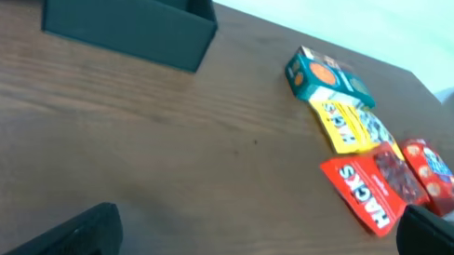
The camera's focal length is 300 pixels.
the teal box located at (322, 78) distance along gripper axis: 42 centimetres.
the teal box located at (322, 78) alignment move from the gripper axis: Right: 11 centimetres, down: 10 centimetres.
